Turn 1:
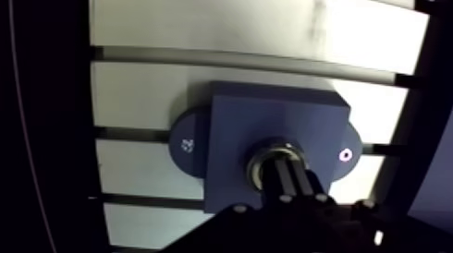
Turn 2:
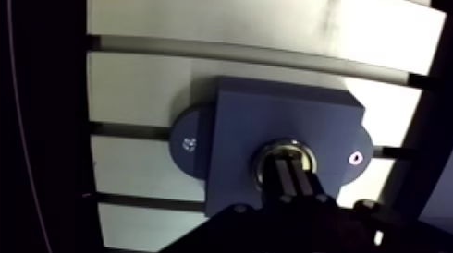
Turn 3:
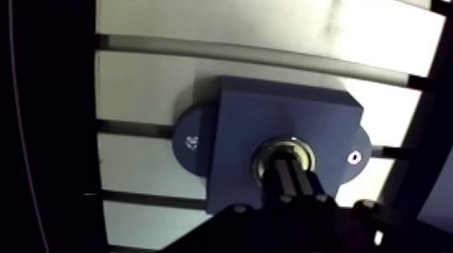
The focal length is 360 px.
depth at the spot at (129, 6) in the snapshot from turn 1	17.6 centimeters.
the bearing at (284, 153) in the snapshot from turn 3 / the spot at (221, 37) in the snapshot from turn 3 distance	6.7 centimeters.
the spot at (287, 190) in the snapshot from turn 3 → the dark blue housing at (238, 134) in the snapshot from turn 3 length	4.4 centimeters.
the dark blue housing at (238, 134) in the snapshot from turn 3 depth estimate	17.7 centimeters.
